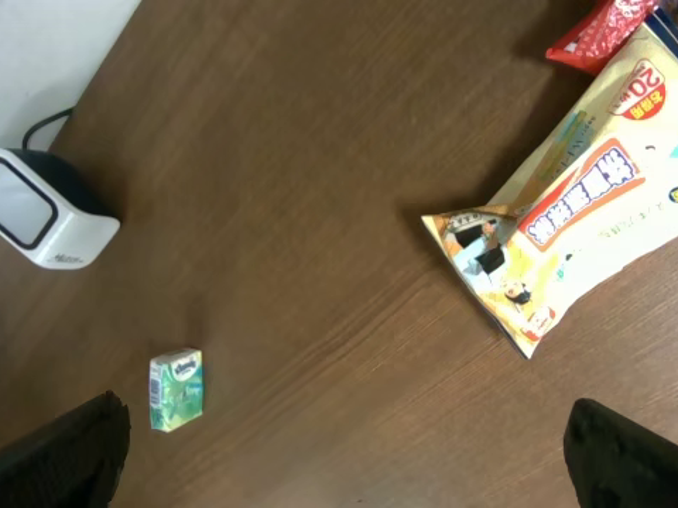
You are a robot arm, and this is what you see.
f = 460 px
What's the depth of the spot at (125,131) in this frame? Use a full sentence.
The distance between the lens and the spot at (125,131) is 509 mm.
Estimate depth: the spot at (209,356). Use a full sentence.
From where the picture was taken, the spot at (209,356) is about 501 mm away.
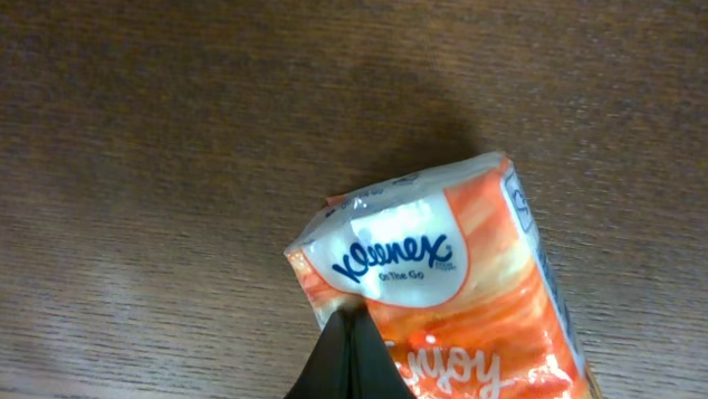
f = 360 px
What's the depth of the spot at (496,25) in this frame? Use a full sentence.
The distance between the lens and the spot at (496,25) is 91 mm.
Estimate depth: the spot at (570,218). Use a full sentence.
From where the picture was taken, the spot at (570,218) is about 100 mm away.
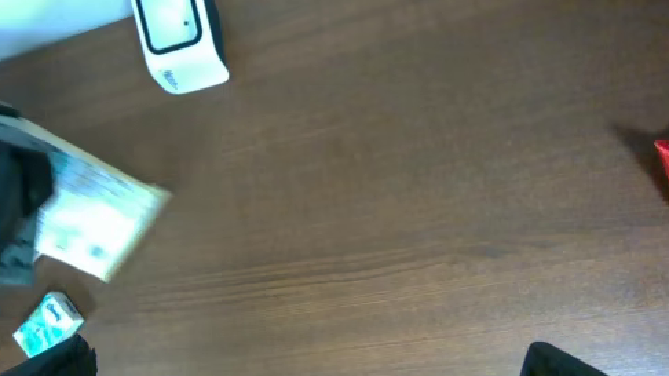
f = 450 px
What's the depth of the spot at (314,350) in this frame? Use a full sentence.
The distance between the lens and the spot at (314,350) is 487 mm.
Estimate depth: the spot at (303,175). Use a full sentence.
From where the picture was taken, the spot at (303,175) is about 529 mm away.
